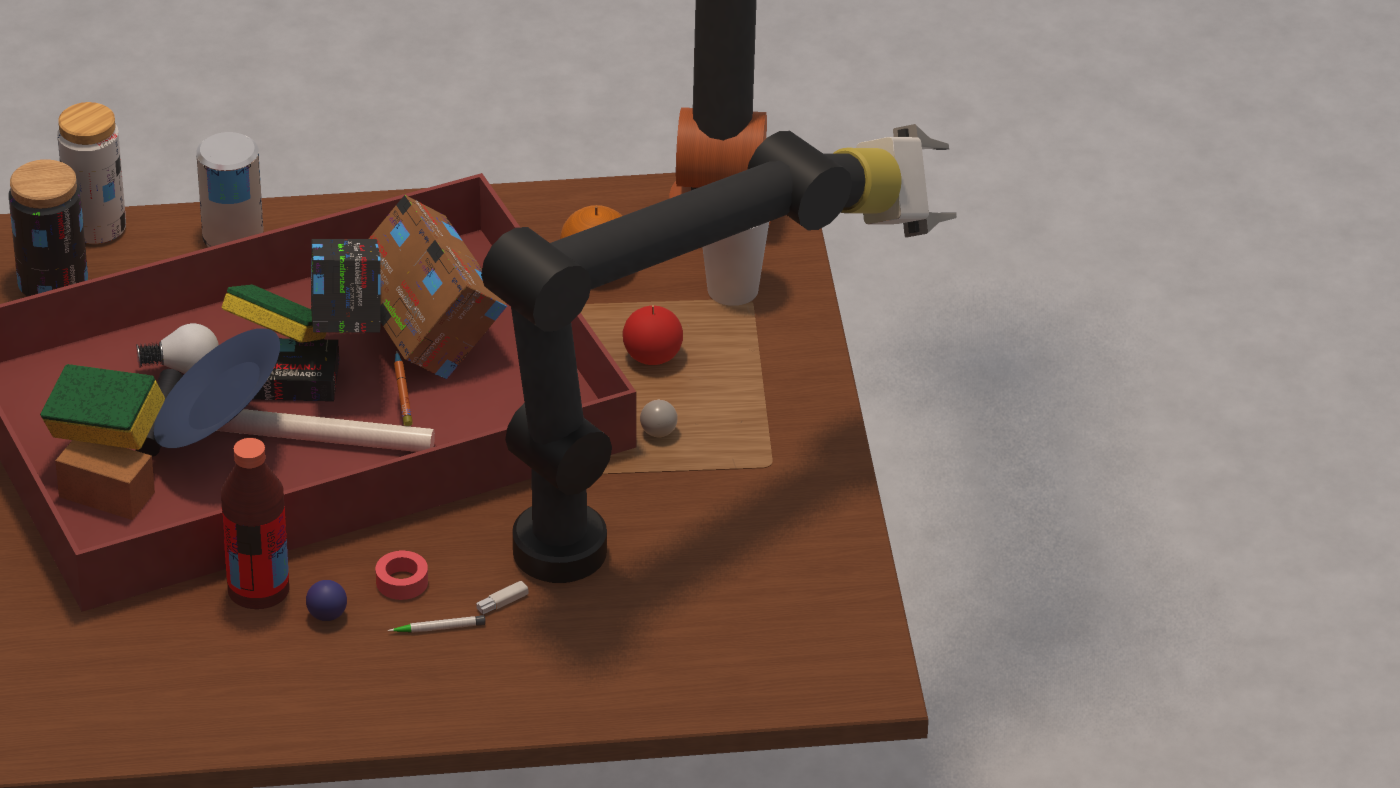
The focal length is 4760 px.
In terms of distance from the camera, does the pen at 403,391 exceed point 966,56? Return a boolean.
false
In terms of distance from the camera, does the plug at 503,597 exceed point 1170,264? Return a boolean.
false
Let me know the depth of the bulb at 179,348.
The distance from the camera to the bulb at 179,348 is 493 cm.
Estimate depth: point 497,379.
The z-distance from the camera to point 497,379 is 497 cm.
